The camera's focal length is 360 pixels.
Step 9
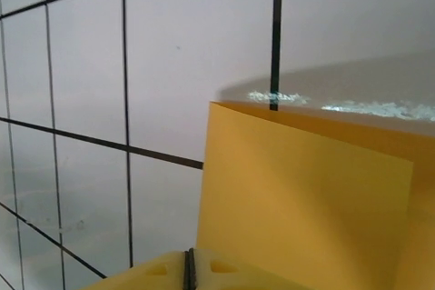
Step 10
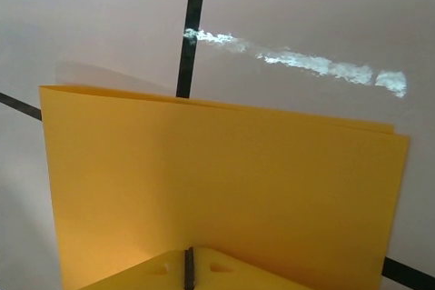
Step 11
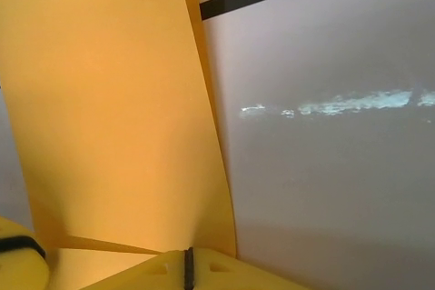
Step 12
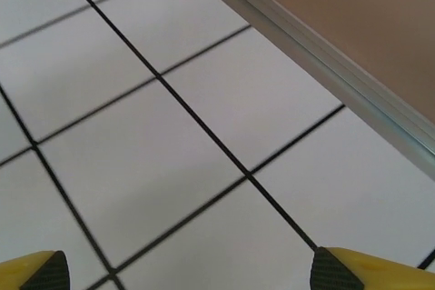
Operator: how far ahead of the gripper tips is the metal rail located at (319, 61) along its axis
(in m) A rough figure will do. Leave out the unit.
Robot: 0.21
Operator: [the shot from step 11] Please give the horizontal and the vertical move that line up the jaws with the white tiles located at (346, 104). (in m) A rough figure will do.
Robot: right by 0.03, then up by 0.05
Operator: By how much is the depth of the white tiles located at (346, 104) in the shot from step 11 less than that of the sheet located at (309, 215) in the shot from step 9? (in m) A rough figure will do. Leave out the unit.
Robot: 0.07
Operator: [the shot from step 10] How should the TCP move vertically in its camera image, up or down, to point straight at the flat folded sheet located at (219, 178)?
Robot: up
